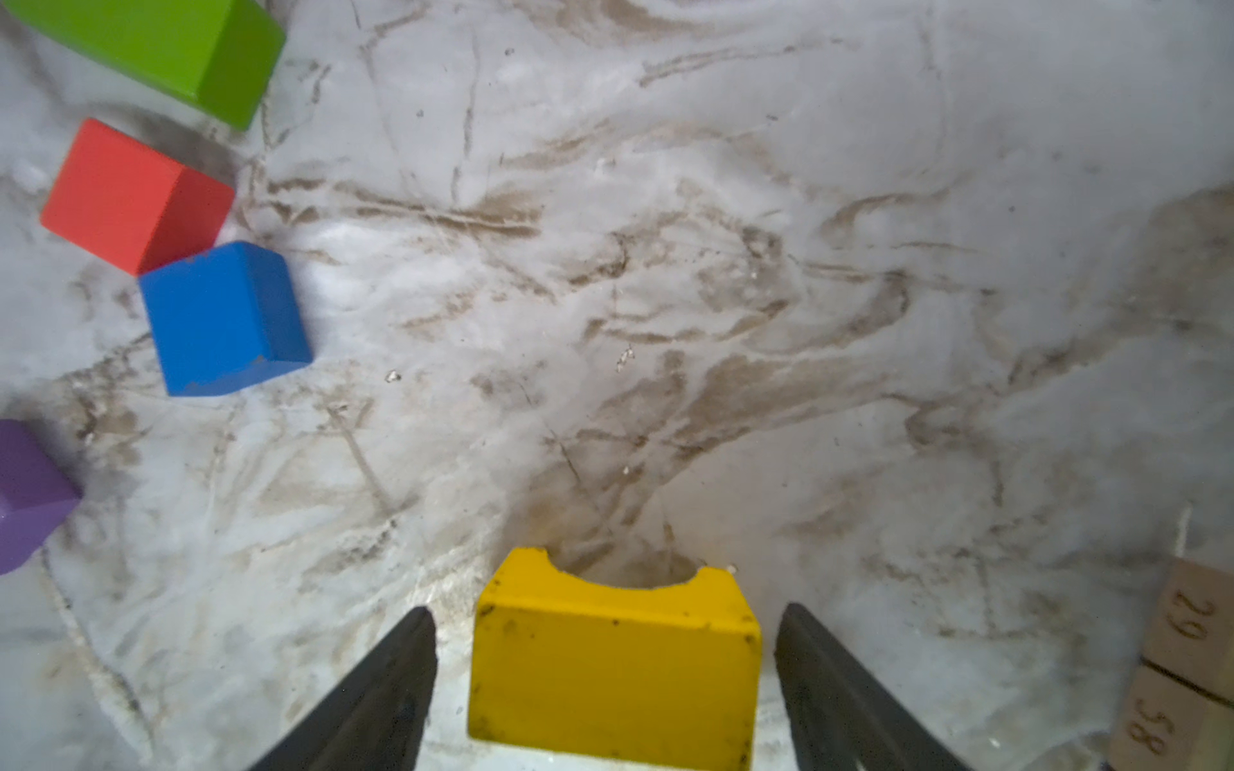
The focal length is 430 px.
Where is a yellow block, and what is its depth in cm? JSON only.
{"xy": [610, 673], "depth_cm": 8.6}
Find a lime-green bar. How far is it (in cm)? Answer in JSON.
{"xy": [199, 49], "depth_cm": 11.0}
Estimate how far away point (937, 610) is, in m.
0.110
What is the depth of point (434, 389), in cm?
11.9
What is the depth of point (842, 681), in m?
0.071
